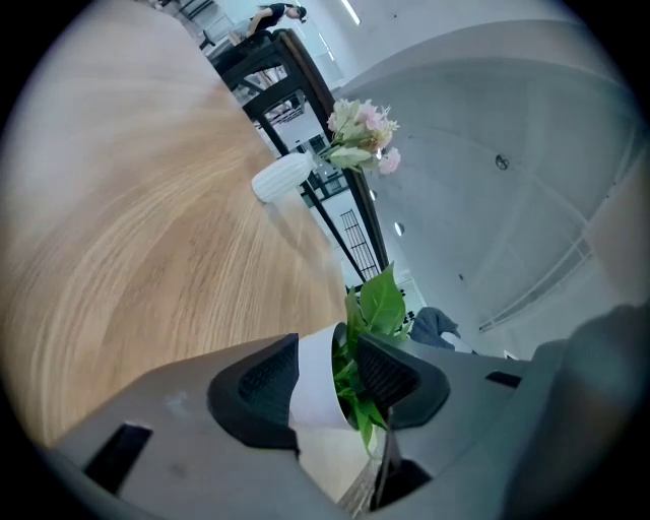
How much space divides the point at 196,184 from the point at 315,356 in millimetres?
233

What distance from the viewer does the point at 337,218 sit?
8011 millimetres

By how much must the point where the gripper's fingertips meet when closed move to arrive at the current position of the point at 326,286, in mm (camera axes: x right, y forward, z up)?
(-8, 338, -29)

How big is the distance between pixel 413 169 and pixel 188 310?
5.333m

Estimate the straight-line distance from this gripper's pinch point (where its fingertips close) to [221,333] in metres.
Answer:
0.113

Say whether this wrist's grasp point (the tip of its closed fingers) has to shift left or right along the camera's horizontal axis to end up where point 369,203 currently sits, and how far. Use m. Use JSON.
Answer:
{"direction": "right", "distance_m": 0.195}

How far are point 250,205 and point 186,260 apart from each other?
0.158 meters

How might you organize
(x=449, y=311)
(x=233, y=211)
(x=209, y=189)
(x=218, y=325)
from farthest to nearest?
(x=449, y=311)
(x=233, y=211)
(x=209, y=189)
(x=218, y=325)

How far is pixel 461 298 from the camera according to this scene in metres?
3.826

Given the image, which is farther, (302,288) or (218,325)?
(302,288)

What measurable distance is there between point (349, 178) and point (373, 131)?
1.292ft

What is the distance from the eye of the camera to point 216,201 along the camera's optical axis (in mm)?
174

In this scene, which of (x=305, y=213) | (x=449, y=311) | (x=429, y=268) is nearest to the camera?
(x=305, y=213)

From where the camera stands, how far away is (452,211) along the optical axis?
3.098m

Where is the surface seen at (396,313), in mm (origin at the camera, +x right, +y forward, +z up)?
(63, 127, -49)

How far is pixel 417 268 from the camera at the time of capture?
16.572 feet

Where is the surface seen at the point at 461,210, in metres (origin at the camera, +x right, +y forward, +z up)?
(3.087, 2.769, 1.111)

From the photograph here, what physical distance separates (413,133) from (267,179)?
4.591m

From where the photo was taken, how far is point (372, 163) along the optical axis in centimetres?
28.6

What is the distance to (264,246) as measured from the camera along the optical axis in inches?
9.72

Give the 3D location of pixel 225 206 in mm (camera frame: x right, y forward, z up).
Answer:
(-142, 189, 74)

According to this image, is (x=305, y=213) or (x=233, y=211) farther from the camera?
(x=305, y=213)

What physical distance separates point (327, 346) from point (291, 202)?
0.419 m

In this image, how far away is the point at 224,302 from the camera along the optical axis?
5.62 inches

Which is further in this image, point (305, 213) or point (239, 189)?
point (305, 213)

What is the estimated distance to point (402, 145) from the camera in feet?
11.960

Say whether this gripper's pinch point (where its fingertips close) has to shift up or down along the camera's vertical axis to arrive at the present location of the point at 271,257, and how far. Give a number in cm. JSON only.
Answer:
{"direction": "up", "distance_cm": 5.6}
